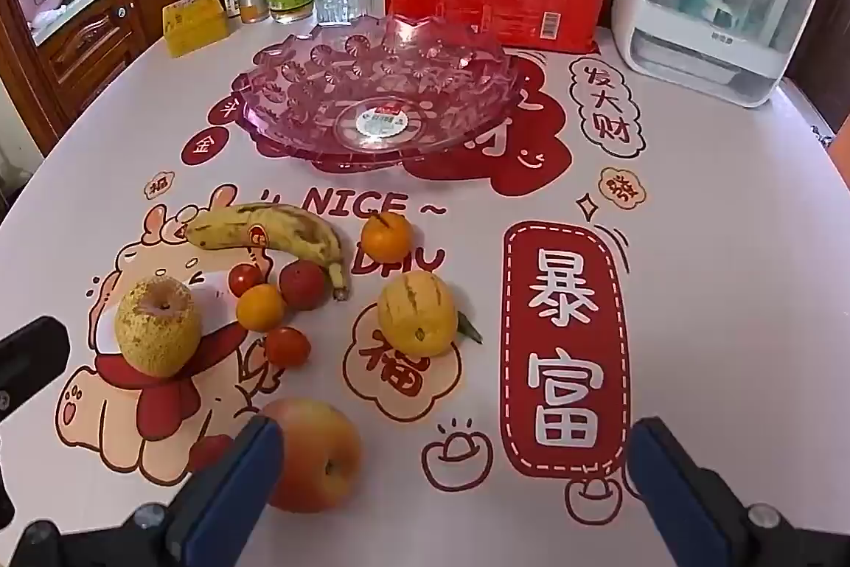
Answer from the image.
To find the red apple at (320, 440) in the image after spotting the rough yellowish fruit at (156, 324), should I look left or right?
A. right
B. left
A
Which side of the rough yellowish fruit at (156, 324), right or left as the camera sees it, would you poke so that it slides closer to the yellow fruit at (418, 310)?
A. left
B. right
A
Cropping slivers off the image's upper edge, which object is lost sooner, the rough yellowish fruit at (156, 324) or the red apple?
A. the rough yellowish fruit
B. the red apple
A
